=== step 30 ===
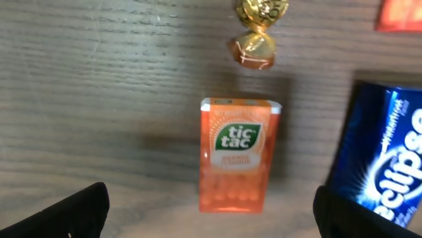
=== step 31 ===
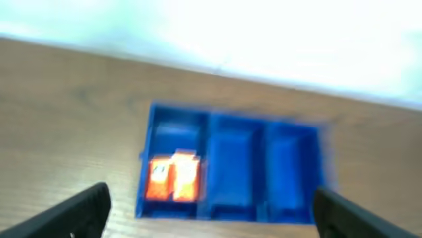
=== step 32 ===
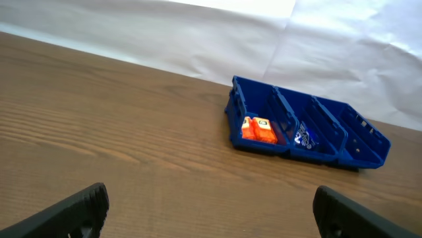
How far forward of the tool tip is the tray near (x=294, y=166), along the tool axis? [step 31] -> About 27.8 centimetres along the axis.
